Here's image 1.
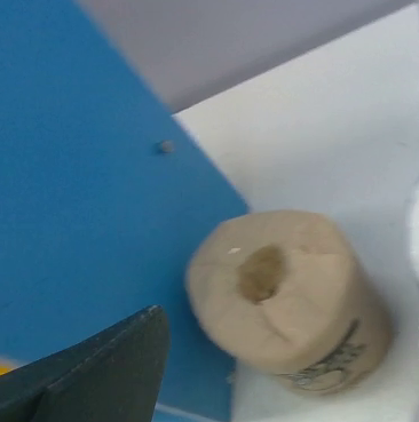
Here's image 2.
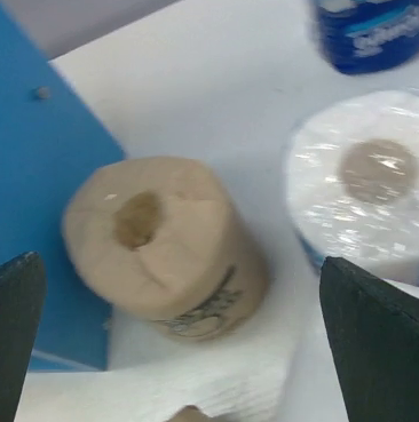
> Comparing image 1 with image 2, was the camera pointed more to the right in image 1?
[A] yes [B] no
B
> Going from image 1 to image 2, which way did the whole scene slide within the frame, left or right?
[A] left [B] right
A
